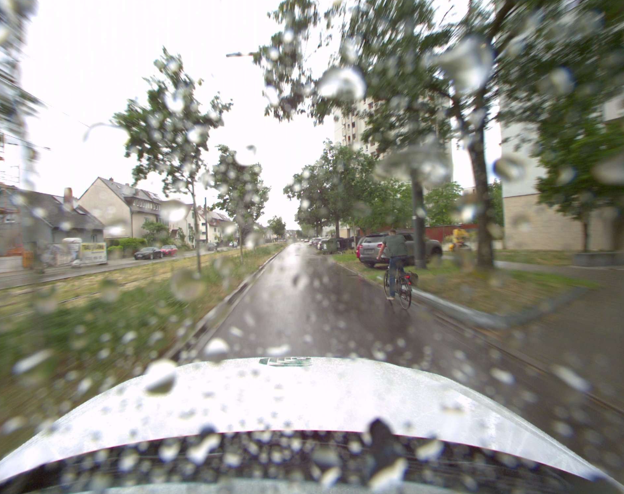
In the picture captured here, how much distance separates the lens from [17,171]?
25055 mm

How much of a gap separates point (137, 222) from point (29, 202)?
17712 mm

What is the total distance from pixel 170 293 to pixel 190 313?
855 mm

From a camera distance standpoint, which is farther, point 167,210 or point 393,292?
point 167,210

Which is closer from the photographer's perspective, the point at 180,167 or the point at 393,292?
the point at 393,292

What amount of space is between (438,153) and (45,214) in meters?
37.9

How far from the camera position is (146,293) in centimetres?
722

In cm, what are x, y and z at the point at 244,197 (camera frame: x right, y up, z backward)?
(-359, 255, -1621)

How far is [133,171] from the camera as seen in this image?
7.70m

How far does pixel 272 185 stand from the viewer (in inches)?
848

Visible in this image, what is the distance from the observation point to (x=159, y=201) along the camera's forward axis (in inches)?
2358

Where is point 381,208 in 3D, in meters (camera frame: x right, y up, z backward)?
(6.99, 3.96, -33.82)

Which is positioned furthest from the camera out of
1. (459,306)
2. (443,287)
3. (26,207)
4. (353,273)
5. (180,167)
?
(26,207)

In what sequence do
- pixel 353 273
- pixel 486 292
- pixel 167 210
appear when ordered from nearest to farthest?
pixel 486 292 → pixel 353 273 → pixel 167 210

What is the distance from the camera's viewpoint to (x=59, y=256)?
2065 cm

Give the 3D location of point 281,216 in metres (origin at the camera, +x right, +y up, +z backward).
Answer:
(-5.86, 5.63, -58.05)

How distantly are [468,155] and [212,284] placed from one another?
7454 millimetres

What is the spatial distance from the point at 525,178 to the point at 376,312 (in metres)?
16.9

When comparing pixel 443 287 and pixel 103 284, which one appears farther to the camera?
pixel 103 284

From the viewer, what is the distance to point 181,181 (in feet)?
26.6

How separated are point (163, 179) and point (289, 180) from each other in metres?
24.1

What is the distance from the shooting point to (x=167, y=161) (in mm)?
8072

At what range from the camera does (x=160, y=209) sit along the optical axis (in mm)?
57094
